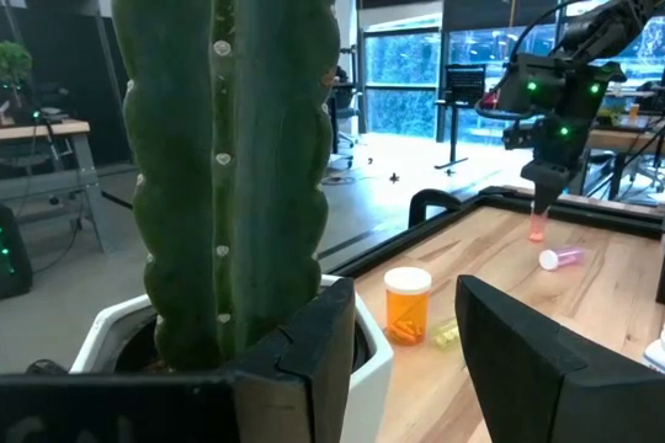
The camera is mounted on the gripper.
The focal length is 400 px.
If you reflected this image in a mirror held along its side edge, would the reflection show the cactus to the right or left of the orange bottle at (408, 281)?
right
If the photo were rotated 180 degrees, which side of the cactus would the orange bottle at (408, 281) be on, left or right?
left
If a sonar at the camera pinged, whose echo would come back last, the orange bottle at (408, 281) or the cactus?
the orange bottle
In 'the orange bottle at (408, 281) is ___ the camera than the cactus', which phrase, closer to or farther from, would make the sentence wrong?
closer to
Calling sorted(objects, key=lambda o: o.y) on pixel coordinates with y pointing down, which is last, the orange bottle at (408, 281) or the cactus?
the orange bottle
